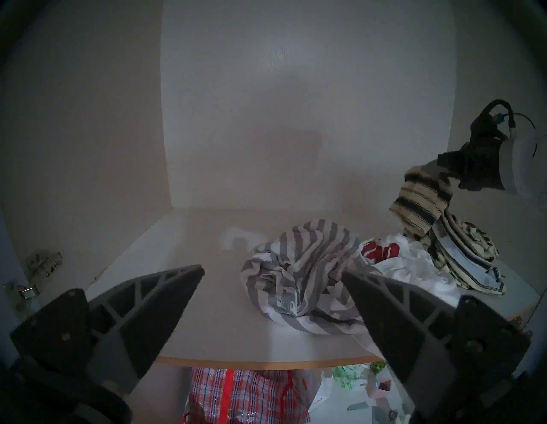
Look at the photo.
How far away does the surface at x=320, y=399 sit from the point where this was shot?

722 millimetres

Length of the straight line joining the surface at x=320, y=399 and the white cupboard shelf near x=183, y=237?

844 millimetres

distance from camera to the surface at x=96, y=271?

342 millimetres

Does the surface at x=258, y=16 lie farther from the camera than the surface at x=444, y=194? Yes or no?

yes

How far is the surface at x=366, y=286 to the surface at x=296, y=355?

217 millimetres

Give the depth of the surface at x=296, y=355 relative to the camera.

244 millimetres

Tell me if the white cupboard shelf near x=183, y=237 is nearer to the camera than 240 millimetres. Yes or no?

no

